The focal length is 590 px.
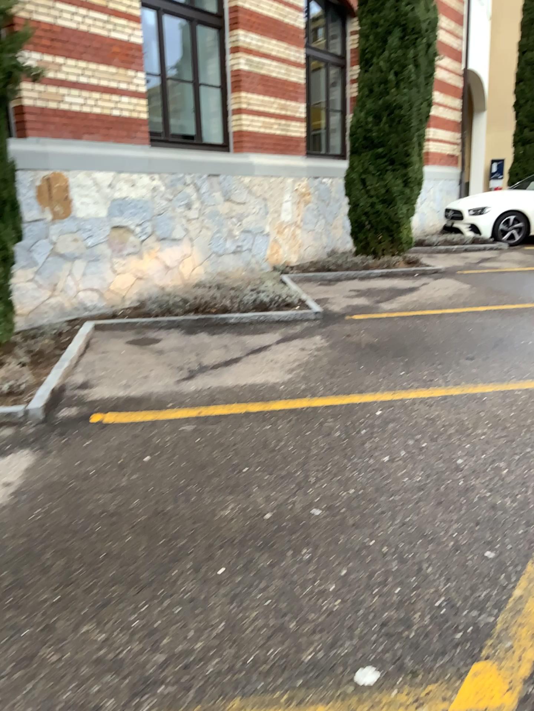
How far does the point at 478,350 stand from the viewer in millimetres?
4699

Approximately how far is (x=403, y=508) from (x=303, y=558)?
57 centimetres

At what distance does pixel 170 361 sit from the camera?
4.70 meters

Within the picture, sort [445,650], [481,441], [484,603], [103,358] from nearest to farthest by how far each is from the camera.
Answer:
1. [445,650]
2. [484,603]
3. [481,441]
4. [103,358]

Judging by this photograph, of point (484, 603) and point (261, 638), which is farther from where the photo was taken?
point (484, 603)

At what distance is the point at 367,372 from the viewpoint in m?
4.35

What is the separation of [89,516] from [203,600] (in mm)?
782

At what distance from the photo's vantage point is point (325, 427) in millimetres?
3455

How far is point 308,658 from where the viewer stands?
5.84 ft

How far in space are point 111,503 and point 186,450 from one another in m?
0.62

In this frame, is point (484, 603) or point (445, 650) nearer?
point (445, 650)

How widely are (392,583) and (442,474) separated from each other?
870mm

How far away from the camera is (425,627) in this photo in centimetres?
189

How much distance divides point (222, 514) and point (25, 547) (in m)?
0.81

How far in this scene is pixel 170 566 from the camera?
2.23m

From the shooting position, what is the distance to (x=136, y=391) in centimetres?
409

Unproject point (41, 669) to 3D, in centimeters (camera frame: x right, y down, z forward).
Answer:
(-67, 96, 177)

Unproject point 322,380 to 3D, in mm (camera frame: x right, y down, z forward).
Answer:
(405, 234, 4219)

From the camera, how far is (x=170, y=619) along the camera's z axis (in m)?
1.96

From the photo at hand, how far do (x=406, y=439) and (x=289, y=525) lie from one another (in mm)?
1036

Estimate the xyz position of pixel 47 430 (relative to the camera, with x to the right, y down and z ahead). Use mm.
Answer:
(-1293, 491, 3502)

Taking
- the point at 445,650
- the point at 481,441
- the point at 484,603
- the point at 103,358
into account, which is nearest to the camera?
the point at 445,650
